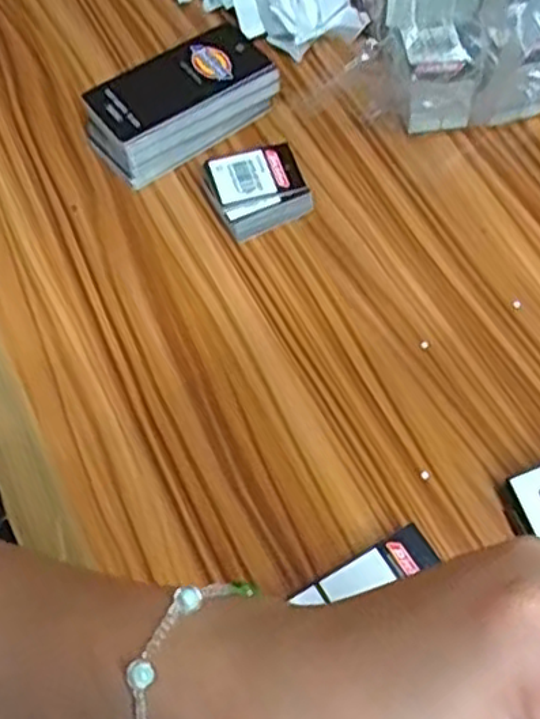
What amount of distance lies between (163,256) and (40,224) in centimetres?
8.0

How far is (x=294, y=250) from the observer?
0.47 metres

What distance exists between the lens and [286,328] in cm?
44.8

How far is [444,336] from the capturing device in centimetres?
43.9

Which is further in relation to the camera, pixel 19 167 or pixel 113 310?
pixel 19 167

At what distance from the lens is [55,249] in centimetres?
47.2

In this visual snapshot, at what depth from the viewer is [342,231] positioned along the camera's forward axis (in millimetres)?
479

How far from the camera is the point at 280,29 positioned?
53.5cm

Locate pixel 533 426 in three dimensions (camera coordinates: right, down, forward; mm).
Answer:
(137, 35, 414)

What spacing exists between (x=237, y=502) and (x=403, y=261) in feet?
0.57

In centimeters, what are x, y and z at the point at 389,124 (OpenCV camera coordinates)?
(7.6, -14.9, 51.3)

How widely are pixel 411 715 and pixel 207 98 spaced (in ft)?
1.30

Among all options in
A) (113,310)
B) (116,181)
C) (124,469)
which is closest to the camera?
(124,469)

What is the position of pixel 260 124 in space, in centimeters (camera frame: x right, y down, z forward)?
(-0.6, -15.0, 51.6)

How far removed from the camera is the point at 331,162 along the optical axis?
1.674 feet

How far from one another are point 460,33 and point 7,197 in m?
0.29

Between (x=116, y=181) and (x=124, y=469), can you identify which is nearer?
(x=124, y=469)

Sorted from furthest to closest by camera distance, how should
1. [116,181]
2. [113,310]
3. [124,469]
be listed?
1. [116,181]
2. [113,310]
3. [124,469]

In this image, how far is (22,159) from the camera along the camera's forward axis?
0.51 meters

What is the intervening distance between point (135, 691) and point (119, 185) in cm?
35.7

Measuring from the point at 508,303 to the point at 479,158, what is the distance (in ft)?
0.37

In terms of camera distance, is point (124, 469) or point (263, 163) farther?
point (263, 163)

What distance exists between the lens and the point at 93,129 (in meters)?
0.50
